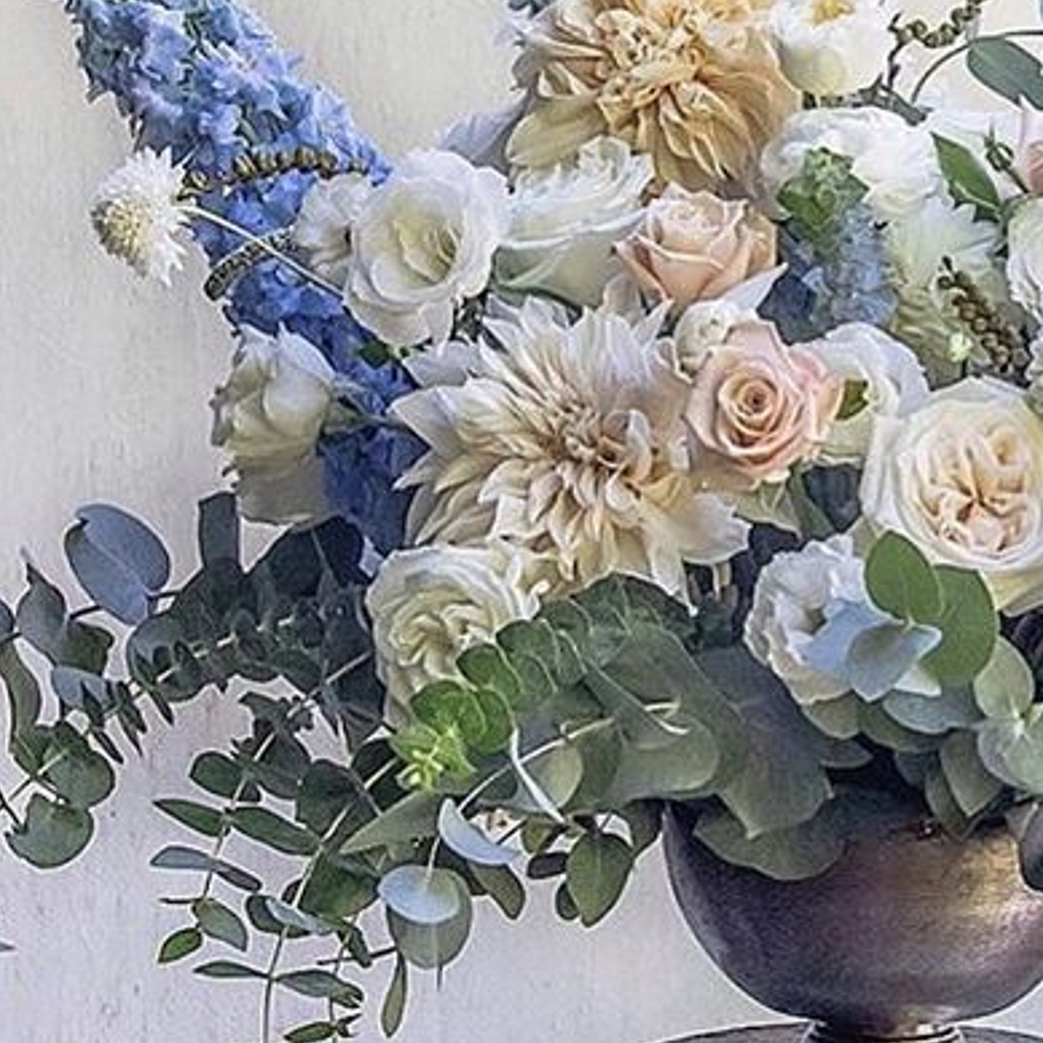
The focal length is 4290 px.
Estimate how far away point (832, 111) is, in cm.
194.6
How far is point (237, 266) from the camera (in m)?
1.951
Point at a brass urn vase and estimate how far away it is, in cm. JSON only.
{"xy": [880, 979], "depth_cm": 195.6}
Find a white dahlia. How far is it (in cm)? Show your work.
Location: (564, 451)
Opposite edges: (414, 365), (738, 548)
Span in pixels = sqrt((738 - 414)^2 + (548 - 365)^2) = 372 px
Real span ≈ 16.0 cm
Depth = focal length * real span / span in pixels = 4290 * 16.0 / 372 = 184.5 cm
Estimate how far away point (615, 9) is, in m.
1.951
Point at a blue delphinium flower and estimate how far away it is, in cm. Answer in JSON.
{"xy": [218, 121], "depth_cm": 196.2}
